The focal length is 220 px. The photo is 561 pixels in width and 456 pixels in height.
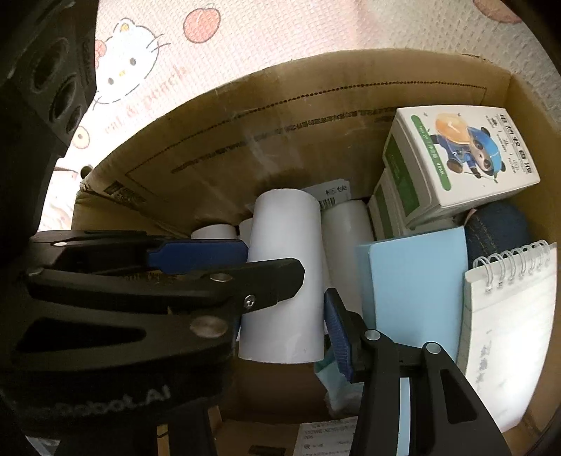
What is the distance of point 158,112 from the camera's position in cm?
29.2

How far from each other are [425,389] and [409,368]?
0.012m

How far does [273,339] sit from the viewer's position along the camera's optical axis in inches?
3.67

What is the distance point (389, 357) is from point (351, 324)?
0.026 metres

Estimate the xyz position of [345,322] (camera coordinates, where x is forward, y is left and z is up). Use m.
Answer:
(0.082, -0.028, -0.037)

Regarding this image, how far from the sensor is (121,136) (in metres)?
0.292

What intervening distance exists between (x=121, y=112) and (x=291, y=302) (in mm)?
451

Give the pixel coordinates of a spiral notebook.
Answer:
(508, 333)

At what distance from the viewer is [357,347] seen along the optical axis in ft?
0.221

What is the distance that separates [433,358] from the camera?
0.053 meters

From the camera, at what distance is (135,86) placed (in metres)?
0.265

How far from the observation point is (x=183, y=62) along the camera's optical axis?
0.837 ft

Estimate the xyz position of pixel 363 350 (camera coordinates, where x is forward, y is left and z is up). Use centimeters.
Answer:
(6.7, -3.1, -4.2)

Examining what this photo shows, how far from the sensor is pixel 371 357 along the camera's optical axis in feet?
0.204

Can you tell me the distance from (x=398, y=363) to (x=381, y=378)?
0.010 m
